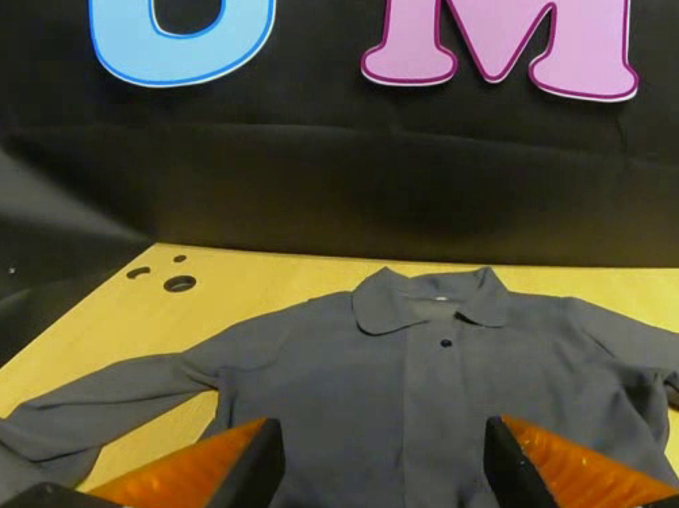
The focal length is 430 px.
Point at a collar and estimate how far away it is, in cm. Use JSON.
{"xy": [474, 288], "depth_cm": 62.3}
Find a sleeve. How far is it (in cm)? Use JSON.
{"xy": [125, 387], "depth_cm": 39.0}
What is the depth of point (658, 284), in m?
0.627
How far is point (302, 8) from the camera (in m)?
0.460
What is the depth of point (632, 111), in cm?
50.1
